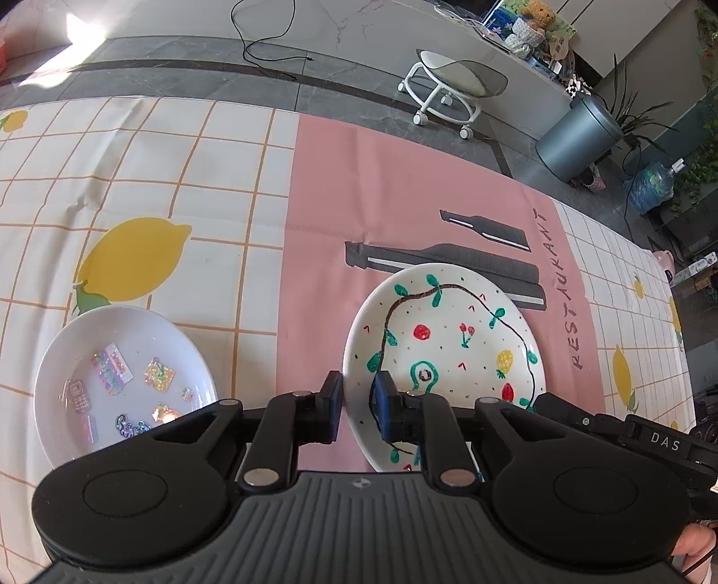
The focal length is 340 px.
Judge whether pixel (418, 347) lies more than 80 millimetres away from the camera. (Y/N) Y
Pixel (246, 160) and pixel (227, 379): which one is nearer to the camera? Pretty sure it's pixel (227, 379).
Can you measure pixel (227, 379) to pixel (194, 361)? Around 19 millimetres.
Between pixel (224, 324) and pixel (221, 559), which is nearer the lens? Pretty sure it's pixel (221, 559).
How far do you reckon pixel (418, 347) is from pixel (221, 559)? I get 155 millimetres.
How far does pixel (224, 324) sit from pixel (230, 43)? Close to 1174 millimetres.
what is distance of pixel (230, 43) to the camera Maybe 828 millimetres.
How far into the scene is pixel (194, 361), counting from the camera? I'd say 134 millimetres.
